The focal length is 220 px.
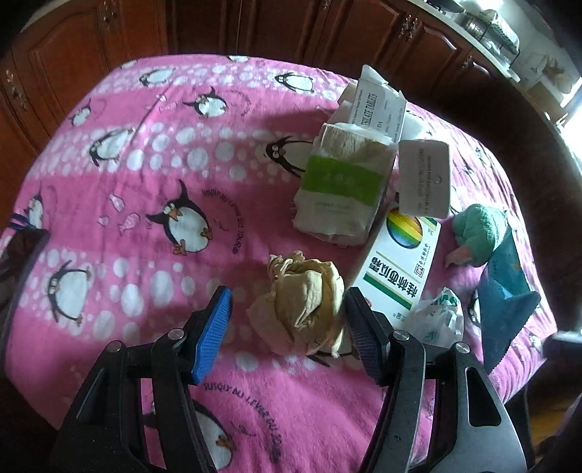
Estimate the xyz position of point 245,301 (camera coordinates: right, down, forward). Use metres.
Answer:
(-0.027, 0.040, 0.140)

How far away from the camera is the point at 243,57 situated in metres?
0.250

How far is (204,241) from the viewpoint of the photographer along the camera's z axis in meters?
0.149

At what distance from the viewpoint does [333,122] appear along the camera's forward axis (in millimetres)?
175

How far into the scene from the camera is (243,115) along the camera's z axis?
0.200m

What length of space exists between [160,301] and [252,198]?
0.100 m

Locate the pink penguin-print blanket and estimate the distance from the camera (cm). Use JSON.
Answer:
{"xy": [146, 175], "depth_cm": 15.7}

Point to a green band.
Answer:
[342,186]

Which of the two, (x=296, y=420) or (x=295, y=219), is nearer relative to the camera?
(x=296, y=420)

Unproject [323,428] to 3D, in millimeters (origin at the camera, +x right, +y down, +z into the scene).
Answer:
(22, 116, 100)

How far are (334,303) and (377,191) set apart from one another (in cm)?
8.1

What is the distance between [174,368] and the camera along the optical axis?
0.057 metres

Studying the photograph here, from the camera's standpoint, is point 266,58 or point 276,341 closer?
point 276,341

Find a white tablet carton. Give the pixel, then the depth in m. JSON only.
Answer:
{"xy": [375, 106], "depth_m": 0.144}

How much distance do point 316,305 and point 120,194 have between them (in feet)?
0.566

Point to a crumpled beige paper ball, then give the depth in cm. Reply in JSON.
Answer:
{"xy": [302, 302], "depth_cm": 10.3}

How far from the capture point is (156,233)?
0.470 feet

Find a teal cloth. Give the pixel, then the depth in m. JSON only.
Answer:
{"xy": [480, 233], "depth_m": 0.153}

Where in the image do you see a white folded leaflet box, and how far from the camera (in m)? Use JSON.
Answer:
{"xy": [424, 178], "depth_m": 0.116}

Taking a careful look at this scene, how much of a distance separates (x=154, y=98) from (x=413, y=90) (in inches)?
55.47

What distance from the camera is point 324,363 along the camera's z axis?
5.09 inches

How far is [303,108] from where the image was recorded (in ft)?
0.725

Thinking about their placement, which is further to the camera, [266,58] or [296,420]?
[266,58]
